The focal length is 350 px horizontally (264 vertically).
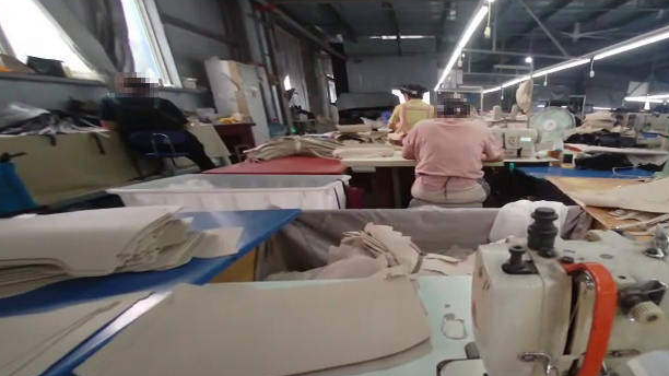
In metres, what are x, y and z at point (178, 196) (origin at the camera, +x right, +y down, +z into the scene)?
(-0.491, 0.049, 1.555)

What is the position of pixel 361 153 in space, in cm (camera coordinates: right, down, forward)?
(14.4, -24.9, 205.7)

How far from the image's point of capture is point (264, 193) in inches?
56.99

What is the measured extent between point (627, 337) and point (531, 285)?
0.075 metres

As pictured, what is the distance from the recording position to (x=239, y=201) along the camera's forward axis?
1453mm

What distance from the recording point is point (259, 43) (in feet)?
22.495

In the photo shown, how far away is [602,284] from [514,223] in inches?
35.90

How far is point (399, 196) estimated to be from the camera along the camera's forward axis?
2.214 metres

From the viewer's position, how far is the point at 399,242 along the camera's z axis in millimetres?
711

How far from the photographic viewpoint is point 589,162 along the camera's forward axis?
165.1cm

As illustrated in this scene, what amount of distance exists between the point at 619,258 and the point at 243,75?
6967mm

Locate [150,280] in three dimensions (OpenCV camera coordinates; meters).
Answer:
(-0.249, 0.185, 0.659)

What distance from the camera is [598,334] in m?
0.123

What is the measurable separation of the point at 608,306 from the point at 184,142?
13.158ft

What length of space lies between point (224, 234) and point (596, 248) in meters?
0.739

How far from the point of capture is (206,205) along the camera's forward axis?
1.498 m

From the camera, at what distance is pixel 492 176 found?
1.928m
